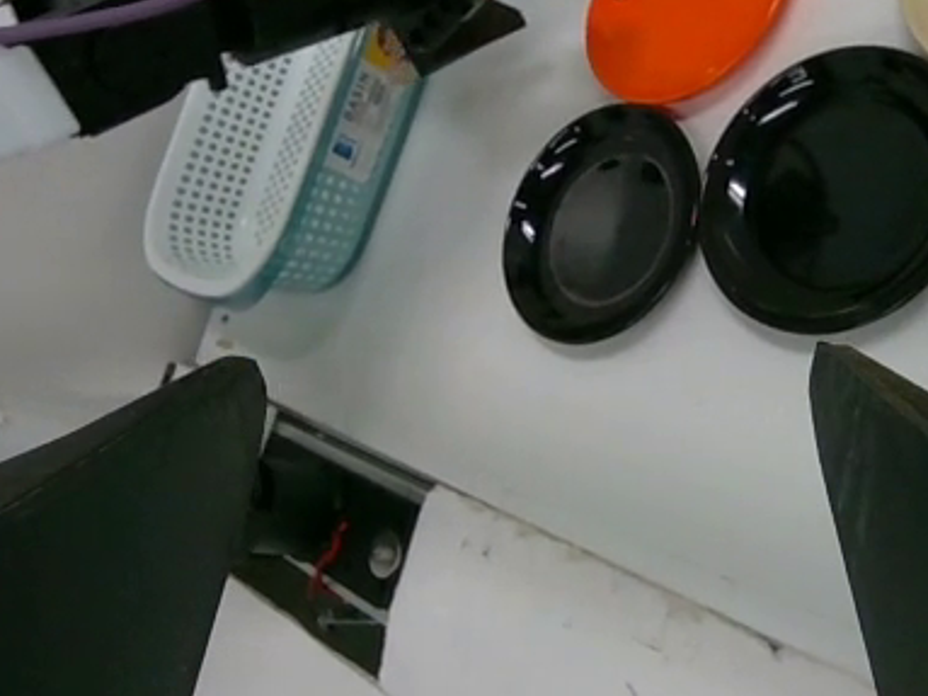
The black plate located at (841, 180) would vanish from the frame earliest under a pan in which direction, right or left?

Left.

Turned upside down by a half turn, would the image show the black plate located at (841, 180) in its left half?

Yes.

